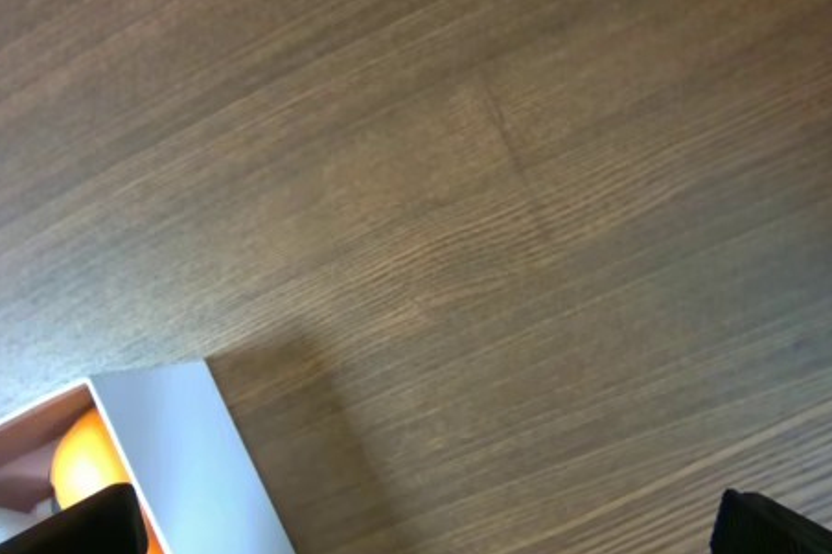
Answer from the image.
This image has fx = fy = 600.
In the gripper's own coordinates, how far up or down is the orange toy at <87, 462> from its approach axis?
0.099 m down.
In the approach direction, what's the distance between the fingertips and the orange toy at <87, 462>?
Roughly 0.128 m.
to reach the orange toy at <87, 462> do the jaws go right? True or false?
False.
